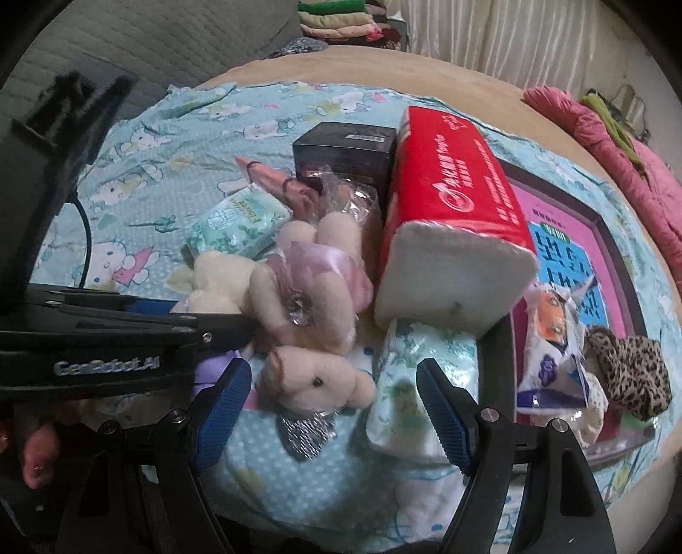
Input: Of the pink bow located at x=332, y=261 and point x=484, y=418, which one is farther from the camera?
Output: pink bow located at x=332, y=261
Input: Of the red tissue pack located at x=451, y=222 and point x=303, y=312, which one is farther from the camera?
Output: point x=303, y=312
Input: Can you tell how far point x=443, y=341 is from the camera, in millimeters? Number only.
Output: 138
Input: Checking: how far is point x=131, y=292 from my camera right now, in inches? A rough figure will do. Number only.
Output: 7
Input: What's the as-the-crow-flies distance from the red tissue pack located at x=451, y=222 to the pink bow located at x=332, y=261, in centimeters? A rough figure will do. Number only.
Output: 5
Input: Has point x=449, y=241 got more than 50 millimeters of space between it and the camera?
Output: Yes
